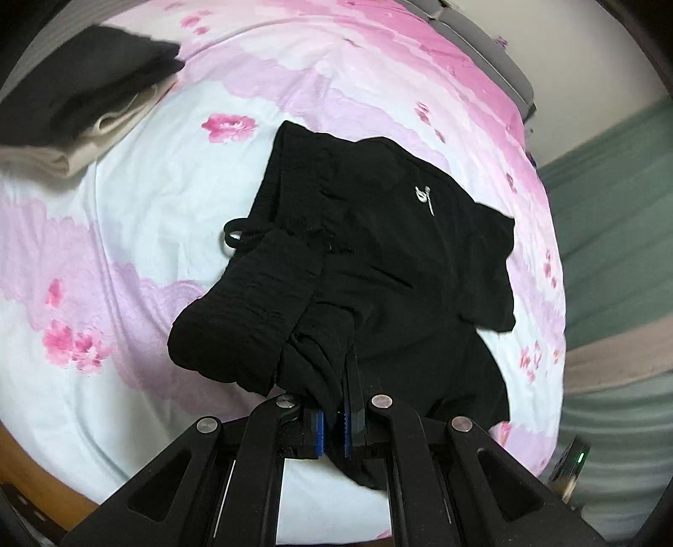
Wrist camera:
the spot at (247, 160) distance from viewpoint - 25 cm
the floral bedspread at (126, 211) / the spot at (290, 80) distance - 31 cm
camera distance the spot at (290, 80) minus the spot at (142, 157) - 10 cm
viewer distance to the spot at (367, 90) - 37 cm
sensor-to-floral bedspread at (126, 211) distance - 20 cm
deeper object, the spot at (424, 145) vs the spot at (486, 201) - the spot at (486, 201)
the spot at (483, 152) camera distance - 55 cm
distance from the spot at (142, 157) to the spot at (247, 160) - 13 cm
